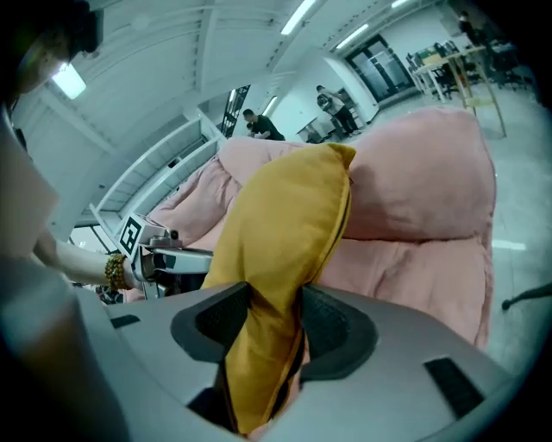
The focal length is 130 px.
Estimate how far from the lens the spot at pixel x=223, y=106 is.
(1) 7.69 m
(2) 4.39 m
(2) 4.39 m
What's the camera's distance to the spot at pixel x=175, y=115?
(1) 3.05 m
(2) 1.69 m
(2) 1.69 m
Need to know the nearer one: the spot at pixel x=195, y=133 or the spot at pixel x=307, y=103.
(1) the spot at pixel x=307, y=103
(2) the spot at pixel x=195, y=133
(2) the spot at pixel x=195, y=133
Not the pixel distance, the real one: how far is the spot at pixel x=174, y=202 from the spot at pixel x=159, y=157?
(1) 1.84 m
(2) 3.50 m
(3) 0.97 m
(1) 1.84 m
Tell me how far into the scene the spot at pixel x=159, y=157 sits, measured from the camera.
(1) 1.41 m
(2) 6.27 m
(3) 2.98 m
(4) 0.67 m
(1) 1.41 m
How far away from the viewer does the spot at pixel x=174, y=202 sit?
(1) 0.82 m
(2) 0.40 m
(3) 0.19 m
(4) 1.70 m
(2) 0.40 m
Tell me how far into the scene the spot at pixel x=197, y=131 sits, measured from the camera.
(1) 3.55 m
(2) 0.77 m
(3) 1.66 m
(3) 1.66 m
